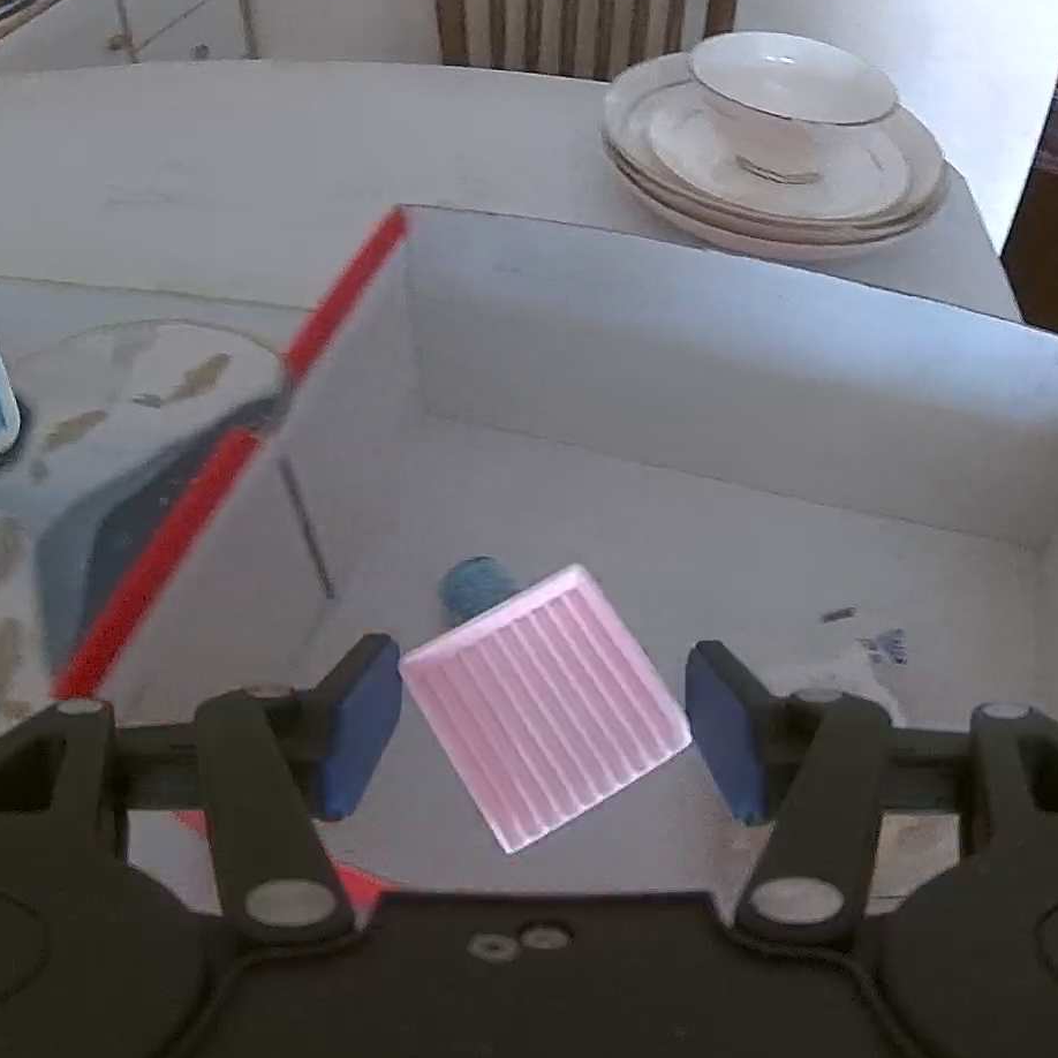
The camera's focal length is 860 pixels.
Accounting for perspective, the smaller of the bowl at pixel (775, 153) and the pink ribbed block at pixel (550, 705) is the pink ribbed block.
For the open box at pixel (796, 384) versus the bowl at pixel (775, 153) in the camera frame, the vertical direction is down.
The pink ribbed block at pixel (550, 705) sits, compared with the bowl at pixel (775, 153), to the left in the photo.
the depth move for the open box at pixel (796, 384) to reach the pink ribbed block at pixel (550, 705), relative to the camera, is closer
